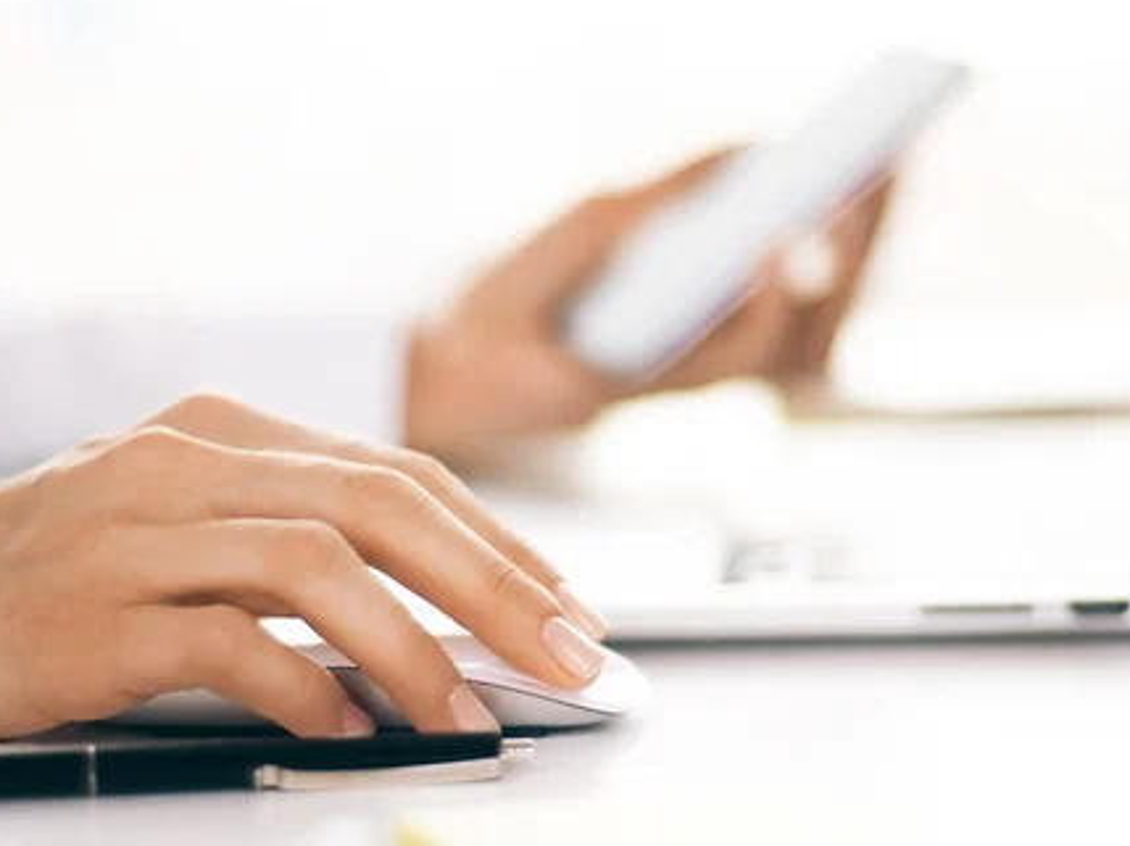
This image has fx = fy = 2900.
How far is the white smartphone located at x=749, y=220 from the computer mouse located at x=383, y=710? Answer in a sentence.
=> The Euclidean distance from the white smartphone located at x=749, y=220 to the computer mouse located at x=383, y=710 measures 11.2 inches.
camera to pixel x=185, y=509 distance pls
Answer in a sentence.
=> The camera's distance to pixel x=185, y=509 comes out to 22.2 inches.
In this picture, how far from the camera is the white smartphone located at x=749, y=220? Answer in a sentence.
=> Measured from the camera, the white smartphone located at x=749, y=220 is 32.0 inches away.
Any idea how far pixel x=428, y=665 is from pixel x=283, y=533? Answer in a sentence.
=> The direct distance between pixel x=428, y=665 and pixel x=283, y=533 works out to 1.5 inches.
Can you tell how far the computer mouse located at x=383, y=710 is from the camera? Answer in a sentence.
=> Judging by eye, the computer mouse located at x=383, y=710 is 22.1 inches from the camera.
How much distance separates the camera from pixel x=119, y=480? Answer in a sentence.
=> The distance from the camera to pixel x=119, y=480 is 22.3 inches.
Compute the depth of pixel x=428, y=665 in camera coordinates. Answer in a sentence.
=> The range from the camera to pixel x=428, y=665 is 21.8 inches.
